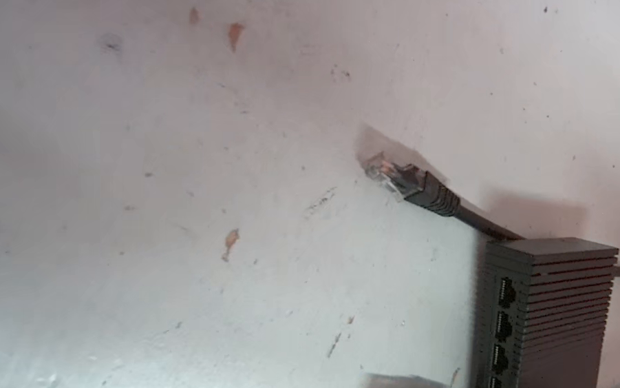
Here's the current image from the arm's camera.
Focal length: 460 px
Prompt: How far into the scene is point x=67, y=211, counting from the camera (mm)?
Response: It's 153 millimetres away.

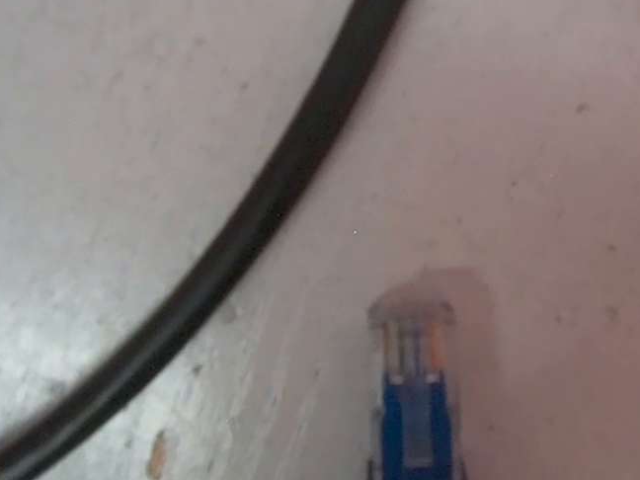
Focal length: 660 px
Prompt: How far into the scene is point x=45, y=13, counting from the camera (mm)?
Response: It's 86 millimetres away.

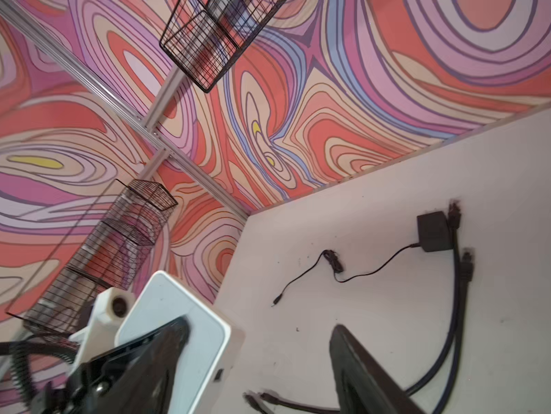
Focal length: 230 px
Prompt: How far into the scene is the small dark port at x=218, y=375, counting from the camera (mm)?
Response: It's 155 millimetres away.

